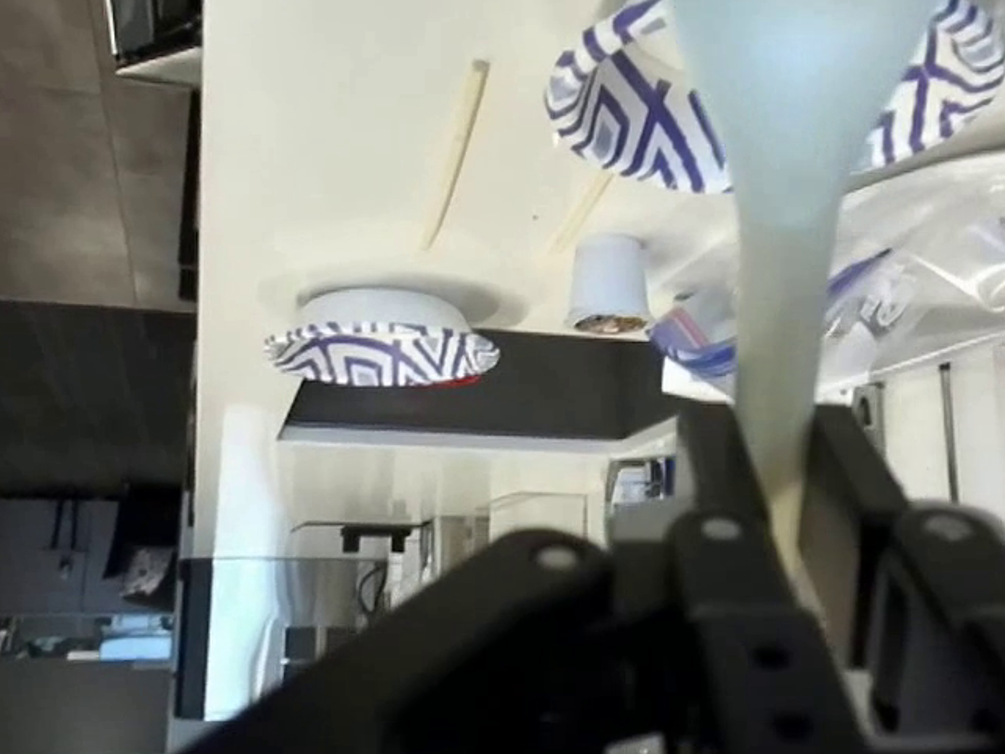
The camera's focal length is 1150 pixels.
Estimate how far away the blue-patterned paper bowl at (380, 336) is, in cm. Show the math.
True span ≈ 13.1 cm
Opposite edges: (268, 337), (485, 337)
Apparent span = 485 − 268 = 217 px
Distance from the camera = focal length × true span ÷ apparent span = 1150 × 13.1 ÷ 217 = 69.4 cm
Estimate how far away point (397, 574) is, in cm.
255.2
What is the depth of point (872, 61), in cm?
17.2
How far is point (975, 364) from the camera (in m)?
0.690
